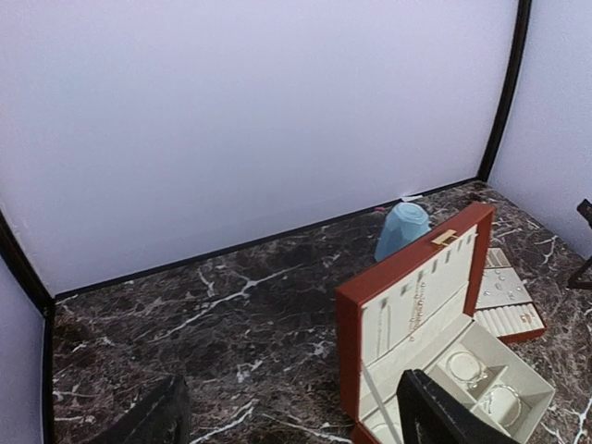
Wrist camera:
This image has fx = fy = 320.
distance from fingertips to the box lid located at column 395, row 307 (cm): 21.1
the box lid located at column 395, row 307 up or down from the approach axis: down
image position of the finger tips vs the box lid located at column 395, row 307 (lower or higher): lower
